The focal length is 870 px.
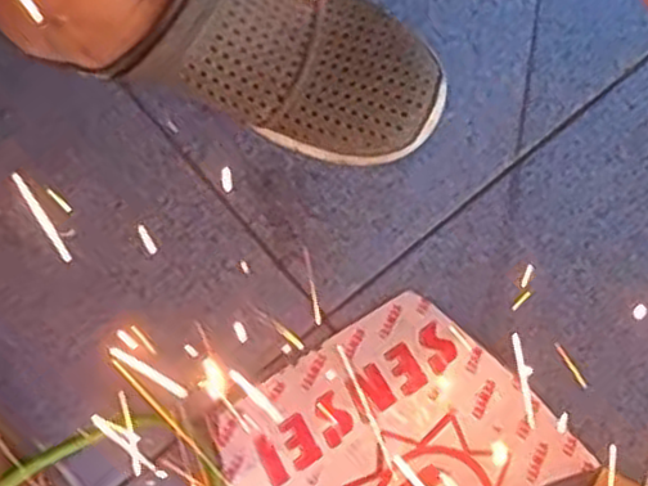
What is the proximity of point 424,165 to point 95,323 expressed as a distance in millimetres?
212

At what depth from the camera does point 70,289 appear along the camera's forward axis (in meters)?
0.538

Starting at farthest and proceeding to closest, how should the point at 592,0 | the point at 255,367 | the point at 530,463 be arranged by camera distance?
1. the point at 592,0
2. the point at 255,367
3. the point at 530,463

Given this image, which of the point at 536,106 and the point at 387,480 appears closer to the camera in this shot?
the point at 387,480

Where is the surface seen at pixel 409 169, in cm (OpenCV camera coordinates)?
(5.2, -4.5, 53.4)

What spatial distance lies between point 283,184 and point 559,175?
0.168 metres

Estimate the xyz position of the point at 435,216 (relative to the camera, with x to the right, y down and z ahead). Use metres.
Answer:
(0.067, -0.016, 0.525)

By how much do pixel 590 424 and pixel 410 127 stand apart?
0.651 feet

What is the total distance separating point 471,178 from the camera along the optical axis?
528 mm

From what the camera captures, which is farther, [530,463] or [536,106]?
[536,106]

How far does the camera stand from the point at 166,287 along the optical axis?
1.743 ft

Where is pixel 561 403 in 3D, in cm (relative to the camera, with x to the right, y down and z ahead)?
(13.0, 8.8, 46.2)

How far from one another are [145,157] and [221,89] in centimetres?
7.8

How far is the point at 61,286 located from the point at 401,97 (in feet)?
0.739

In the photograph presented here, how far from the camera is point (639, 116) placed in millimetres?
527

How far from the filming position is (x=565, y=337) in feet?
1.569

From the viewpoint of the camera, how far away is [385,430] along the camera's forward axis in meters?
0.469

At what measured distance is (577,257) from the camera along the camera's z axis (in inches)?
19.60

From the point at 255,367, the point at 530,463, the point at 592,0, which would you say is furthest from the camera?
the point at 592,0

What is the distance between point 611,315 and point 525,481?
109 millimetres

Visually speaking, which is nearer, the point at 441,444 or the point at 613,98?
the point at 441,444

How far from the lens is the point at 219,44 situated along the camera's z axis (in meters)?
0.516

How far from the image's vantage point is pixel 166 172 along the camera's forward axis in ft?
1.839
